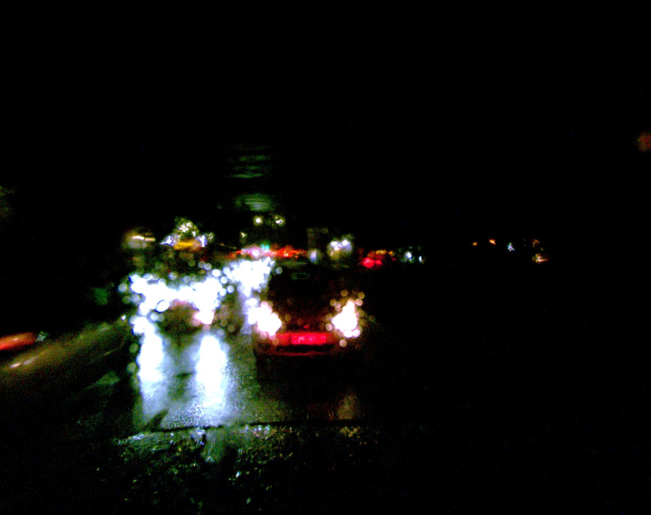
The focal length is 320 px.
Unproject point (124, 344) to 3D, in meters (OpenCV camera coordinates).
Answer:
(-2.65, 1.14, 3.98)

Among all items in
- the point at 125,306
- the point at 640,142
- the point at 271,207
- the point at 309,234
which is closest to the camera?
the point at 640,142

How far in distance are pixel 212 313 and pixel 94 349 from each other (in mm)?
4925

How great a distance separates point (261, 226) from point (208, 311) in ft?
238

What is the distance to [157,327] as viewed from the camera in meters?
7.64

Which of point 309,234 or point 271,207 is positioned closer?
point 271,207

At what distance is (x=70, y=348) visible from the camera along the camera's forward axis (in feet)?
9.92

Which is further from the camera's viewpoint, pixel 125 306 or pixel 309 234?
pixel 309 234

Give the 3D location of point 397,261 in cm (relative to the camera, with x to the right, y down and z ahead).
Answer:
(1211, 66, 5483)

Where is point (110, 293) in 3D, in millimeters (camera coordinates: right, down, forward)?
(-3015, 501, 4231)

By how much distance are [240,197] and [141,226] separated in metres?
10.7

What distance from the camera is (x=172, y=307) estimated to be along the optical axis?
784cm

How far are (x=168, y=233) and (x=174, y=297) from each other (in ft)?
243

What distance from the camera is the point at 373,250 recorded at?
73.1 metres

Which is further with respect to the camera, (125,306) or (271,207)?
(271,207)

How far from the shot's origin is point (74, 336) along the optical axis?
10.5 feet

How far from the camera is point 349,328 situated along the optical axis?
16.0 ft

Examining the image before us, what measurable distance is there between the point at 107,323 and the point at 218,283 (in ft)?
17.8

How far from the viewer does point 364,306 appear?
32.5 feet

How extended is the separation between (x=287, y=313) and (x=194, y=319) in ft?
14.2

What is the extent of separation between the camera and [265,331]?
15.1ft

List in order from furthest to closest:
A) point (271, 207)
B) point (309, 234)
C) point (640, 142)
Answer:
point (309, 234)
point (271, 207)
point (640, 142)

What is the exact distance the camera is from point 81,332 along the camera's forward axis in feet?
10.6
